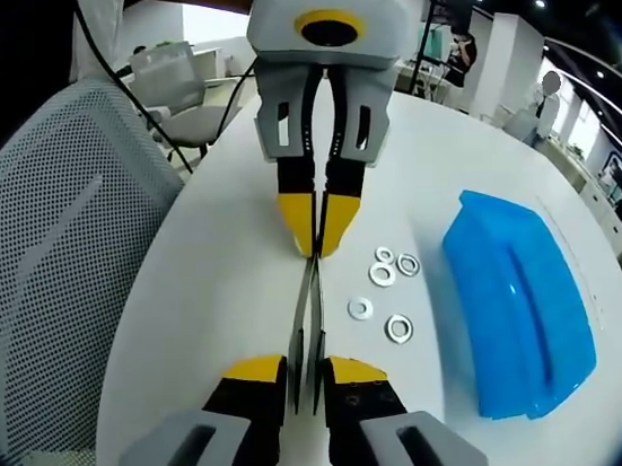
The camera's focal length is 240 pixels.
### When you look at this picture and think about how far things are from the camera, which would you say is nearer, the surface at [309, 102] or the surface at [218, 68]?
surface at [309, 102]

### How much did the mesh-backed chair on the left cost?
I can't tell the chair's price from a photo.

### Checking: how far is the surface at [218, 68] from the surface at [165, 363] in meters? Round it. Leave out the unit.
4.49

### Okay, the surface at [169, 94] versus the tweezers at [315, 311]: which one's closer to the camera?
tweezers at [315, 311]

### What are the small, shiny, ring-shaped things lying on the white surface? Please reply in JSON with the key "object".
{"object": "metal washers"}

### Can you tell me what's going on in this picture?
Grippers with yellow and black tips hold a thin metal tool over a white table with some washers and a blue plastic bin, in an office-like room with chairs.

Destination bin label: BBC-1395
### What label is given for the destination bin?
BBC-1395

